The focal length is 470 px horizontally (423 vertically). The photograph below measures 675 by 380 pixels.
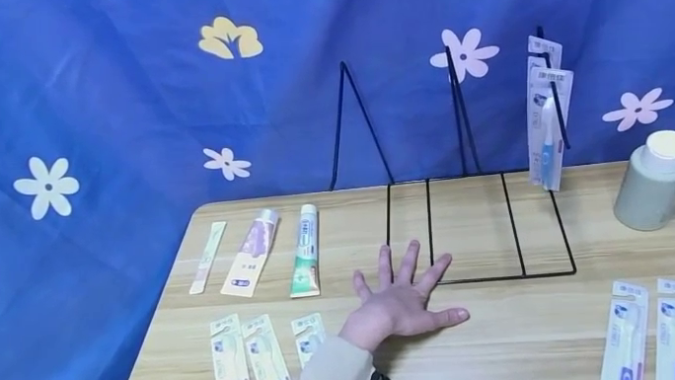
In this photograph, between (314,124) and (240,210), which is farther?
(240,210)

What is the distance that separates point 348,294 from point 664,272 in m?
0.42

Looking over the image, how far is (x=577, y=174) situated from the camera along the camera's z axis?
711 mm

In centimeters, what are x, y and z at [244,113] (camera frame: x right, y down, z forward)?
(-12.4, -11.5, 64.3)

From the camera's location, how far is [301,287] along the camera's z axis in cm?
67.8

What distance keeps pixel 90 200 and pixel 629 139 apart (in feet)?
2.50

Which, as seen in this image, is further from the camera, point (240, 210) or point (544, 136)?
point (240, 210)

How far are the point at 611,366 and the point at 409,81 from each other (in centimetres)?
45.0

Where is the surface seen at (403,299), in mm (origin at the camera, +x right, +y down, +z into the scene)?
(81, 148, 566)

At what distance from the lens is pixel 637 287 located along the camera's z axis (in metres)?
0.56

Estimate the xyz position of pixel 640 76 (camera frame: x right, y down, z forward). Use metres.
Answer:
(0.392, -0.163, 0.563)

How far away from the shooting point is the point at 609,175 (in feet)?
2.26

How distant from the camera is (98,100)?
0.60m

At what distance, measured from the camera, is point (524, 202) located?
69.0 cm

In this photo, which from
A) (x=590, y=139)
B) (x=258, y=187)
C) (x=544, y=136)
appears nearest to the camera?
(x=544, y=136)

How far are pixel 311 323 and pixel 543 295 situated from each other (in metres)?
0.31

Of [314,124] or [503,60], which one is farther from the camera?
[314,124]

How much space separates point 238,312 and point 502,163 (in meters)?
0.47

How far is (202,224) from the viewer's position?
0.82 m

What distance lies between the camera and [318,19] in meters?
0.52

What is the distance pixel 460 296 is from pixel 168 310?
0.42 meters

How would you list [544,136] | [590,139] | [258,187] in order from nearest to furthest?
[544,136] → [590,139] → [258,187]

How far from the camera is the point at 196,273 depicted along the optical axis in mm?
749
